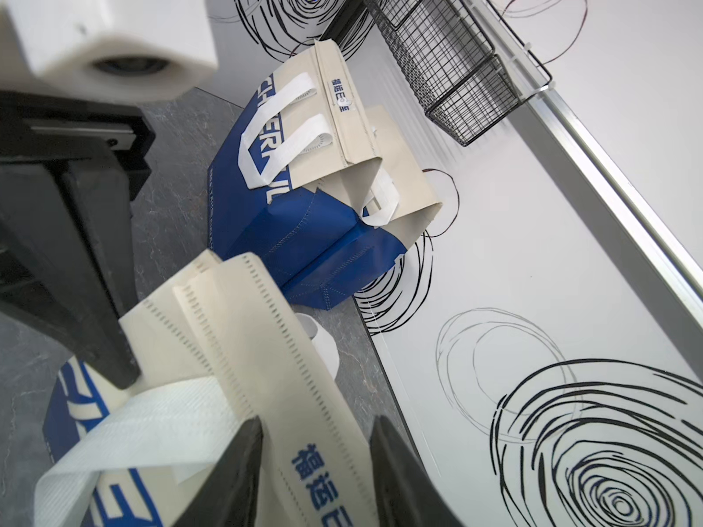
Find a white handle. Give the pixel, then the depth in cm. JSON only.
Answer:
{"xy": [141, 428], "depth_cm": 9.7}

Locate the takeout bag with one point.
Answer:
(232,341)

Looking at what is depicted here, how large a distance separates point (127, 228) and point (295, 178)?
0.20m

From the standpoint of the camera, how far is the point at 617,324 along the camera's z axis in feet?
1.44

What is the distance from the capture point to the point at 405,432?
1.797 feet

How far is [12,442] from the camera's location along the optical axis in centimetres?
19.7

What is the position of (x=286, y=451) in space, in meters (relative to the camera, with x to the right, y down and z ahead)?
(-0.023, 0.059, 0.098)

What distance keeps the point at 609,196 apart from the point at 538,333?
19.8cm

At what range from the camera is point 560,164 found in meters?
0.47

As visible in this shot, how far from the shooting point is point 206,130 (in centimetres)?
51.4

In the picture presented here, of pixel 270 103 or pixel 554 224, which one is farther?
pixel 554 224

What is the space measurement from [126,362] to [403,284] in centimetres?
54.2

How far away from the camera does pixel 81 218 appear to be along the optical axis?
0.10m

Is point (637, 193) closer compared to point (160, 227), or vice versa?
point (160, 227)

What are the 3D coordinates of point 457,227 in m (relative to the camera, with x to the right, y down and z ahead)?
(0.184, -0.060, 0.554)

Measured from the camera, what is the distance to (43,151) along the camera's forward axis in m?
0.09

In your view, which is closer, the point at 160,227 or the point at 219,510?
the point at 219,510

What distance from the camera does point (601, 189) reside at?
411mm

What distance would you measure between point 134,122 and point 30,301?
0.08 m
